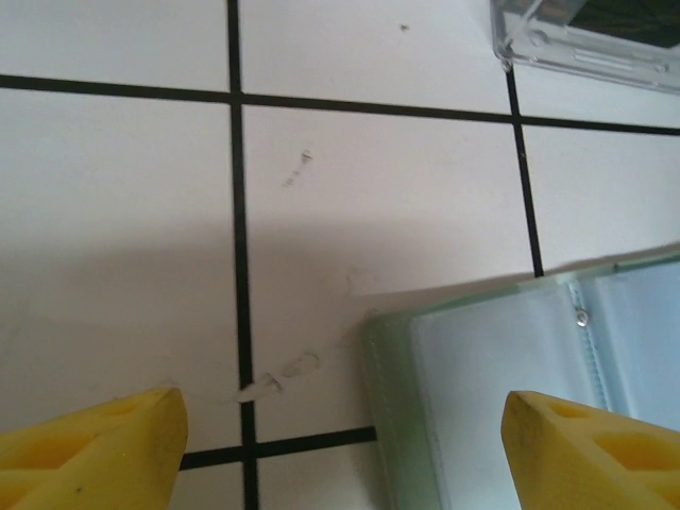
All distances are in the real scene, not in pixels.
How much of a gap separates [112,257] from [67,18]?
6.8cm

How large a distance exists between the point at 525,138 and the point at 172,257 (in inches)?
5.00

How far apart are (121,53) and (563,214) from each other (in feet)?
0.501

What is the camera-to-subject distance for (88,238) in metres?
0.108

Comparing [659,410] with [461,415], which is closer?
[461,415]

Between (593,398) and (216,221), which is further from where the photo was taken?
(593,398)

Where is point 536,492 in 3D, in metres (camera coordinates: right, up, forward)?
(0.038, -0.045, 0.079)

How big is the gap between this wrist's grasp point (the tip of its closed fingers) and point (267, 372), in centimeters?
3.0

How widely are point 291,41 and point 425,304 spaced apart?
0.093m

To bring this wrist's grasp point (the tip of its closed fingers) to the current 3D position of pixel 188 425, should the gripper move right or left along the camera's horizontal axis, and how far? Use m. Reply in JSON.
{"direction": "left", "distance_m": 0.040}

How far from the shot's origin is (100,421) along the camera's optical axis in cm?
7.5

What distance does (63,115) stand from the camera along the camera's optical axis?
0.111 metres

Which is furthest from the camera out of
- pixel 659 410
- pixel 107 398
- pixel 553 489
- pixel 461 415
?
pixel 659 410

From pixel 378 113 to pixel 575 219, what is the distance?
8.2 centimetres

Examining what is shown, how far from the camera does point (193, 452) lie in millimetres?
107

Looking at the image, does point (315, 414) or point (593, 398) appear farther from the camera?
point (593, 398)

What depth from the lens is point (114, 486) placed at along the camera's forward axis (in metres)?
0.067

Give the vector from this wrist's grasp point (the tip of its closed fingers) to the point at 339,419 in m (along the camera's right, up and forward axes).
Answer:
(-0.001, -0.011, 0.024)

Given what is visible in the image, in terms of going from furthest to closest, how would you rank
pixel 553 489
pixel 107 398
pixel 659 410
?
pixel 659 410
pixel 107 398
pixel 553 489

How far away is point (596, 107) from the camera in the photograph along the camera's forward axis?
165mm

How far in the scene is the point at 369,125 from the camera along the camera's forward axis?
13.5cm

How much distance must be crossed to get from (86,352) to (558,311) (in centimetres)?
14.2

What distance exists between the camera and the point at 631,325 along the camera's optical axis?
149 mm

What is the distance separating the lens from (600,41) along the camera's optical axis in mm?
169

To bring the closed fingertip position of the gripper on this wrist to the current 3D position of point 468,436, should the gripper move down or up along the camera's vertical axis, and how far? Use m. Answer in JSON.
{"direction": "down", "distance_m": 0.020}

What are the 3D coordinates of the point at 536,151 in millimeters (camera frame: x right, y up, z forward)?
(72, 39, 153)

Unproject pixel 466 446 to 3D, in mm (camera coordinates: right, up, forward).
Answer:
(39, -57, 126)
